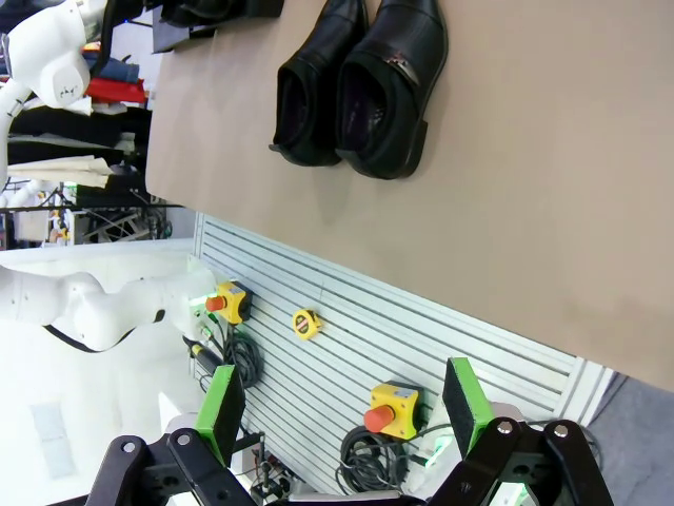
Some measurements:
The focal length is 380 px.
Query: Distance between point (333,459) and point (526,201) please
A) 69.3cm
B) 47.2cm
C) 32.2cm
D) 21.9cm
Result: A
Query: Tell me the distance from the viewpoint to point (526,201).
A) 155.5cm
B) 35.8cm
C) 58.4cm
D) 95.3cm
Result: B
Query: camera to point (207,35) distance pls
A) 109.2cm
B) 29.5cm
C) 70.6cm
D) 45.6cm
Result: C
Query: I'd like to know which is nearer the camera: point (373,251) or point (333,459).
A) point (333,459)
B) point (373,251)
Result: B
Query: So how far away from us is point (367,212) in this picture?
A) 49.4cm
B) 76.3cm
Result: A
Query: Tell me the distance from the viewpoint to point (311,424).
A) 81.7cm
B) 175.5cm
Result: A
